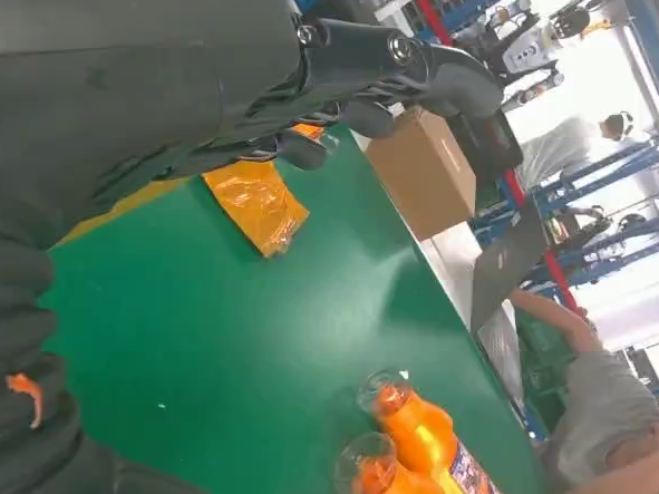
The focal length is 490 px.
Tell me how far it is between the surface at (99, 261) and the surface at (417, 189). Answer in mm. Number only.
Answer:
667
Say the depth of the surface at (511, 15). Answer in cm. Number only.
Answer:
338.7
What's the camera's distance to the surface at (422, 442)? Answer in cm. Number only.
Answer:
49.8
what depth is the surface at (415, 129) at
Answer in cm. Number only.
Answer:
87.5
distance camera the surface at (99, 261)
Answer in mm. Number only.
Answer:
344
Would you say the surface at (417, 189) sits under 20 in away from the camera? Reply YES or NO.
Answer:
NO
